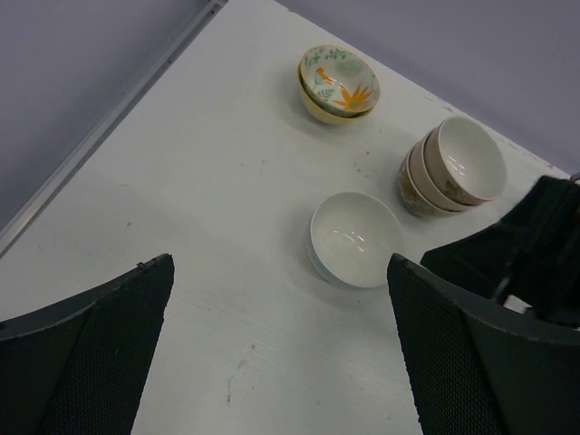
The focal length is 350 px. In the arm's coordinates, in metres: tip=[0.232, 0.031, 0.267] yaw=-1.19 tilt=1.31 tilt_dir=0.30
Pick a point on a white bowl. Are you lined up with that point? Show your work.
White bowl: at (355, 237)
Spot straight below the gripper: (214, 347)
Offset right in the image: about 0.168 m
Offset up in the image: about 0.141 m
Image right, in the arm's axes = (cos(yaw), sin(yaw)) = (cos(-1.19), sin(-1.19)) = (0.372, -0.928)
Image up, in the arm's axes = (-sin(yaw), cos(yaw)) = (0.928, 0.372)
Move = offset right * image right + offset up * image up = 0.168 * (0.372, -0.928) + 0.141 * (0.928, 0.372) = (0.193, -0.103) m
Goal = tip + move = (0.232, 0.031) + (0.193, -0.103) = (0.425, -0.072) m
Length of the move = sqrt(0.193^2 + (-0.103)^2) = 0.219 m
Lined up (within 0.02 m)? 0.219 >= 0.02, so no
